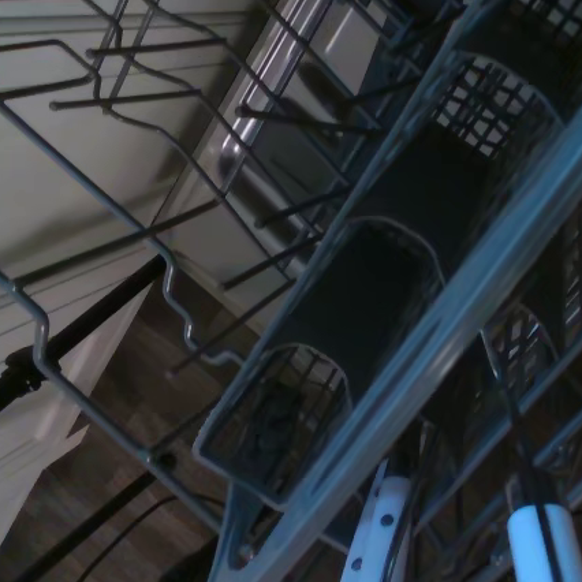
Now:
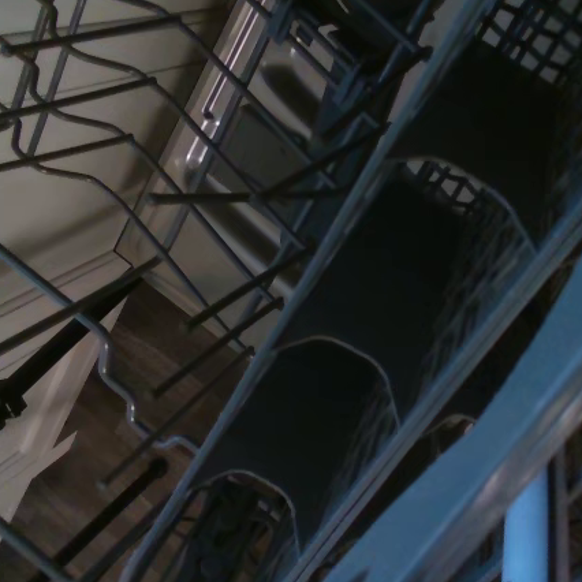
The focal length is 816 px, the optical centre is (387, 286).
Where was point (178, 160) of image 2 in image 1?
[213, 149]
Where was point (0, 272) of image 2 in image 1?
[39, 249]
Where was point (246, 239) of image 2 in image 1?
[273, 226]
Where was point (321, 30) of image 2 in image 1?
out of view
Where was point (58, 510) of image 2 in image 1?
[64, 503]
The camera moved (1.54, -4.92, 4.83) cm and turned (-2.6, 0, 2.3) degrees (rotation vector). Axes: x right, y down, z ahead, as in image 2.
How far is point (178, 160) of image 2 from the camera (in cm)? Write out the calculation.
Match in image 1: (213, 149)
Lens distortion: small
Corrected for the turn = (213, 149) rotated by (2.6, 0, -2.3) degrees = (205, 118)
Disparity in y = 118 − 160 = -42 px
Pixels from centre = 118 − 286 = -168 px
Depth = (focal length × move down − pixels from centre × move ahead) / disparity = (816 × (-4.92) − (-168) × 4.83) / (-42) = (-4014.72 − (-811.44)) / (-42) = -3203.28 / (-42) = 76.3 cm
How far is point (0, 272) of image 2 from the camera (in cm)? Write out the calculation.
Match in image 1: (39, 249)
Lens distortion: small
Corrected for the turn = (39, 249) rotated by (2.6, 0, -2.3) degrees = (36, 226)
Disparity in y = 226 − 272 = -46 px
Pixels from centre = 226 − 286 = -60 px
Depth = (focal length × move down − pixels from centre × move ahead) / disparity = (816 × (-4.92) − (-60) × 4.83) / (-46) = (-4014.72 − (-289.8)) / (-46) = -3724.92 / (-46) = 81.0 cm
